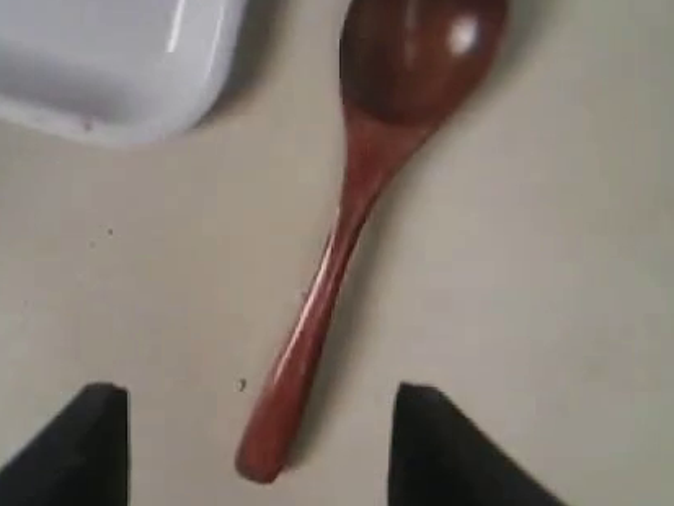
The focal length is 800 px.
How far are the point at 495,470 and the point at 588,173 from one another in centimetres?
15.2

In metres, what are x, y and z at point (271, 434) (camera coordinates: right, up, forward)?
(-0.021, -0.057, 0.255)

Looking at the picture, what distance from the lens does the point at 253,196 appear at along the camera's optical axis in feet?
0.761

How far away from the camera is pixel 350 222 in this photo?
228mm

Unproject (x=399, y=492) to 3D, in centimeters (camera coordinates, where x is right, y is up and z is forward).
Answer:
(0.9, -3.3, 11.5)

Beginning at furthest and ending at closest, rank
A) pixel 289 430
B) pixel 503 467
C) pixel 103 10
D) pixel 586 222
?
pixel 289 430
pixel 586 222
pixel 103 10
pixel 503 467

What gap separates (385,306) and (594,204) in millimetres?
65

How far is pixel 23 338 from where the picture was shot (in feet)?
0.821

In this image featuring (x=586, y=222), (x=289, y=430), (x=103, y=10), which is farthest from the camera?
(x=289, y=430)

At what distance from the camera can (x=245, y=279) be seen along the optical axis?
24.2 cm

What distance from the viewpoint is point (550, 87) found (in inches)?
8.66

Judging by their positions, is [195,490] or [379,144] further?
[195,490]

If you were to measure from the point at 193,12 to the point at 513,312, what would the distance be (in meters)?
0.127

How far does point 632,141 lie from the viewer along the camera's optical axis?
0.225 meters

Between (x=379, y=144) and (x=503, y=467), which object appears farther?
(x=379, y=144)

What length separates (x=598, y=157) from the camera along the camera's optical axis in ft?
0.746

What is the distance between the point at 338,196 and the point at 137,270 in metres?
0.065

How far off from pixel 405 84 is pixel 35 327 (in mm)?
138

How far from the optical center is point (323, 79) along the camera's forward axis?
0.719 feet

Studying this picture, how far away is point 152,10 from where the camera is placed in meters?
0.210

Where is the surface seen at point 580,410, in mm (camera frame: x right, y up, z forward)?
(74, -48, 259)

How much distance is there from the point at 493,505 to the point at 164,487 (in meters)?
0.207

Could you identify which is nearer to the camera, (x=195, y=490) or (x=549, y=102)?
(x=549, y=102)
